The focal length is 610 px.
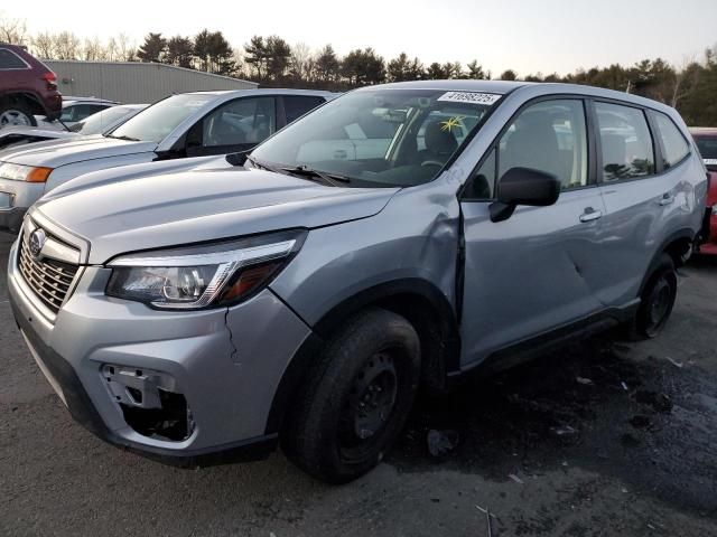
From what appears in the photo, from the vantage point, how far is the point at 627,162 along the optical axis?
3869 millimetres

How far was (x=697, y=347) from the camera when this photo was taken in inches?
183

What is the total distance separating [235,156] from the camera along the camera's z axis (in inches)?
146

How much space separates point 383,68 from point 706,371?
189 feet

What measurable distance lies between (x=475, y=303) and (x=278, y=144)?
1.57 meters

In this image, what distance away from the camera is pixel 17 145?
623 cm

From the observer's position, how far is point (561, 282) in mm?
3293

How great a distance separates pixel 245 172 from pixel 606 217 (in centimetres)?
205

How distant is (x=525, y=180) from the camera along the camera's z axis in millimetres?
2705

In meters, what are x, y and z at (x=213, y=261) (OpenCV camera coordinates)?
(-0.49, -0.02, 2.06)

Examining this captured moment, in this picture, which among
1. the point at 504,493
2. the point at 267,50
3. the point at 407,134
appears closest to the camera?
the point at 504,493

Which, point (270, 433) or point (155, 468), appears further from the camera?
point (155, 468)

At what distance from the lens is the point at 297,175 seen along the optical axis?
10.0 feet

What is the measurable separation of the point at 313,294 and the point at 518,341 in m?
1.42

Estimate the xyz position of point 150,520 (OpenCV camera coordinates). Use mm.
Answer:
(-793, 964, 2330)

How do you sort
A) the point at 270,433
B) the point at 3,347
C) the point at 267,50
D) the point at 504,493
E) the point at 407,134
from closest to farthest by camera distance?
the point at 270,433 < the point at 504,493 < the point at 407,134 < the point at 3,347 < the point at 267,50

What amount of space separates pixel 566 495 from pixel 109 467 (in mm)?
1998

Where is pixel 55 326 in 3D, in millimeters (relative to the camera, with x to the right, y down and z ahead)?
(-1081, 206, 2178)

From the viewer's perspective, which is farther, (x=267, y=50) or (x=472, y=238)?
(x=267, y=50)

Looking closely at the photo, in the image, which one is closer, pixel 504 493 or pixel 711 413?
pixel 504 493

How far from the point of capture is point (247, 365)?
6.79 ft

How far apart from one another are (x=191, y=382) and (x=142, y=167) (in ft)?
6.20

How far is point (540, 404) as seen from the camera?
3516 mm
